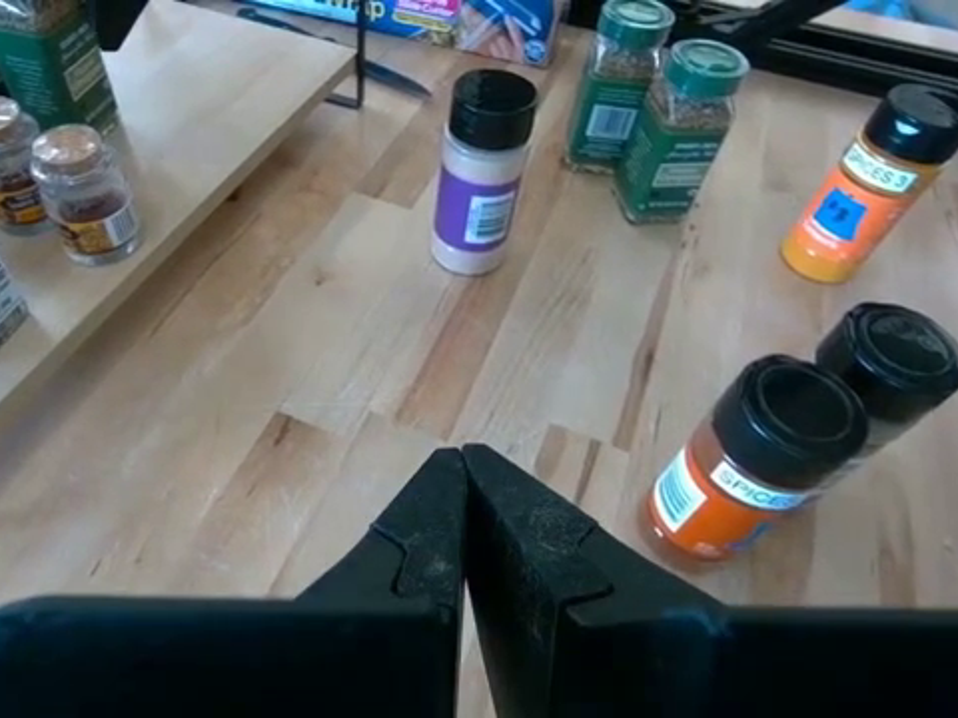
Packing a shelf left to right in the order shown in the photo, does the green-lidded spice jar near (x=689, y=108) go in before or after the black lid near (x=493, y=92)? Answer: After.
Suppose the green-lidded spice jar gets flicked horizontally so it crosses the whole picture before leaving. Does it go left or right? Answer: Left.
